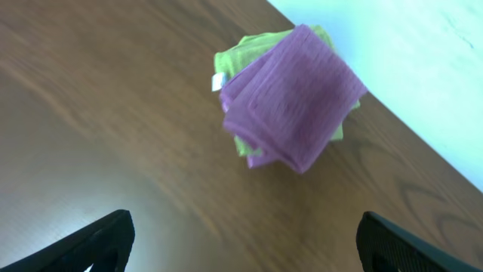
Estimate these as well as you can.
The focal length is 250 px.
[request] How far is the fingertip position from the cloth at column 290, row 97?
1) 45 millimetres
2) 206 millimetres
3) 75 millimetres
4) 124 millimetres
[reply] 2
